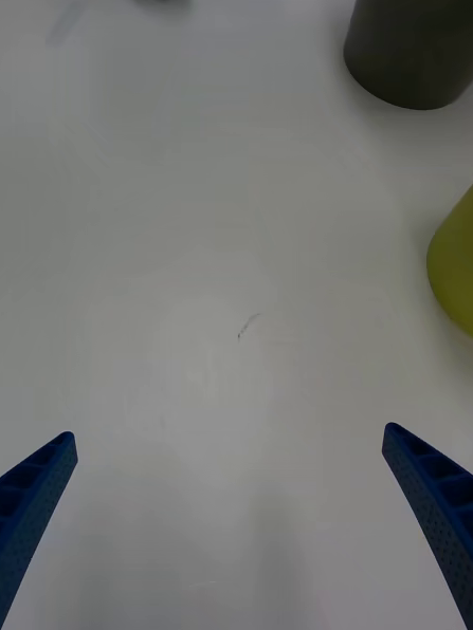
in the picture how much farther away pixel (315, 62) is than pixel (92, 488)
No need to be exact. Tell me briefly. -> Something like 22 cm.
Give me the direct distance from pixel (92, 488) to pixel (90, 503). No need to be exact. Tell me briefly. -> They're about 1 cm apart.
What's the depth to pixel (426, 302)? No need to be exact. Tell me briefly. -> Roughly 40 cm.
Check whether the distance from the camera to pixel (249, 196) is below 20 cm. -> No.
